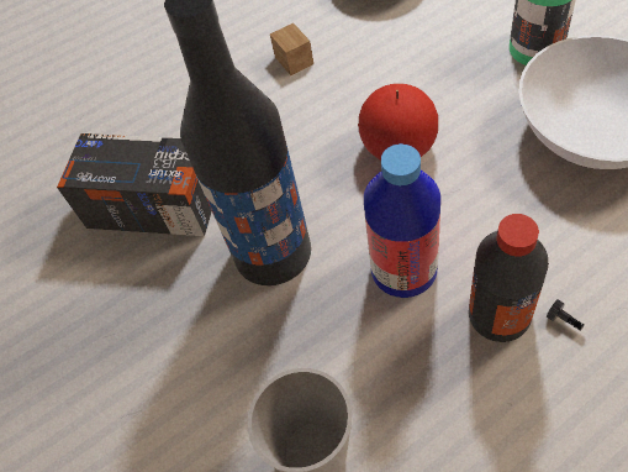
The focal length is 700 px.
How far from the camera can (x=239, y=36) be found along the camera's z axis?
2.827 feet

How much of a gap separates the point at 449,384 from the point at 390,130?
0.809 ft

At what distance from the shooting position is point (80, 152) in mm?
691

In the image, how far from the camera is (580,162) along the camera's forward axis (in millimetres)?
651

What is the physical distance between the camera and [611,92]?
73.1 cm

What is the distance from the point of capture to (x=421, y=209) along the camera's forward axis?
54.1 centimetres

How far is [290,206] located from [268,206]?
1.19 inches

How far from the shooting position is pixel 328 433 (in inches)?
22.91

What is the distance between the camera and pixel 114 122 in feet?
2.648

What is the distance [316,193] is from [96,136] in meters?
0.221

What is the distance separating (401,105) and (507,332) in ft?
0.787

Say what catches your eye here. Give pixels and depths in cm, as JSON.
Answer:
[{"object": "bowl", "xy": [605, 101], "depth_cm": 73.2}, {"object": "cup", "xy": [301, 425], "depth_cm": 58.7}]

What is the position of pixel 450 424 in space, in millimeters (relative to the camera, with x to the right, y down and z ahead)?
(114, 157, 576)

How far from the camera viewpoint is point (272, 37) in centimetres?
80.4

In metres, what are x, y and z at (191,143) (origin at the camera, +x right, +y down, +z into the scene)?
(-0.088, -0.067, 0.515)
